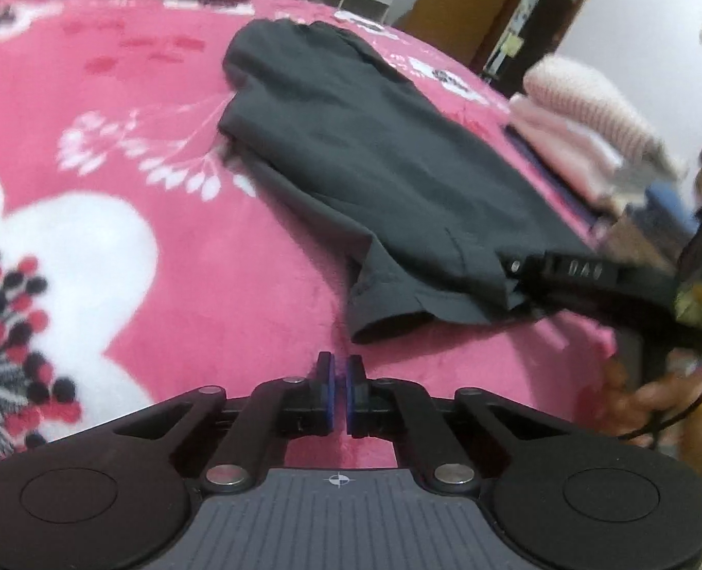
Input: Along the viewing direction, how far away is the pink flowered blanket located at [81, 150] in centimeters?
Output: 18.0 cm.
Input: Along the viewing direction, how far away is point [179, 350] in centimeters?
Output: 13.8 cm.
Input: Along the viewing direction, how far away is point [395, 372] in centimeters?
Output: 17.3 cm.
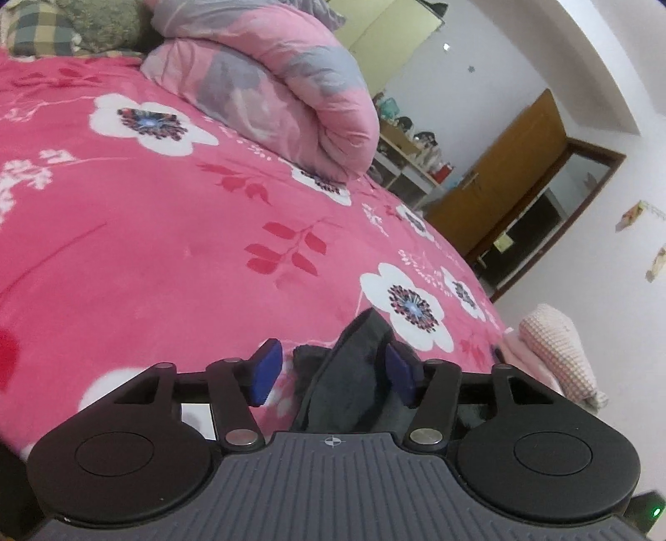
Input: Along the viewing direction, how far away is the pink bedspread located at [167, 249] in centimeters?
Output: 27.2 cm.
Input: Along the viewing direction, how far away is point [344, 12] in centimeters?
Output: 153.6 cm.
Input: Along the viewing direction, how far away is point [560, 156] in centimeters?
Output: 223.4 cm.
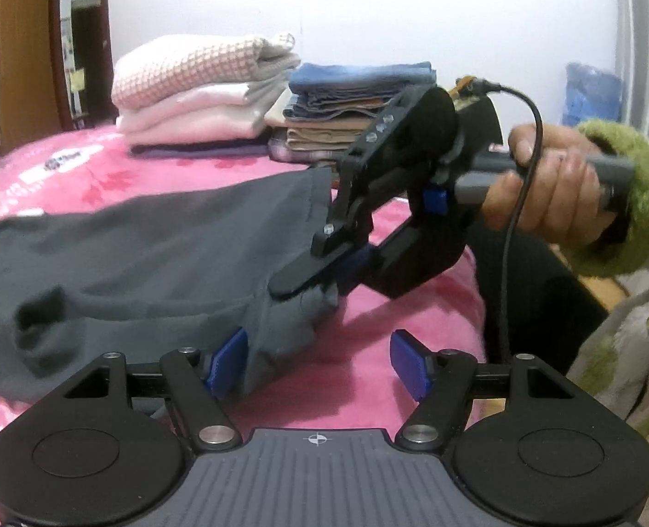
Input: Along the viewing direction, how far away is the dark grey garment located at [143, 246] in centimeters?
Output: 25.9 cm.
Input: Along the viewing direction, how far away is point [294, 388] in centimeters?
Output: 16.7 cm.
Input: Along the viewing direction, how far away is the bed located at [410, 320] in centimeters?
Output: 20.6 cm.
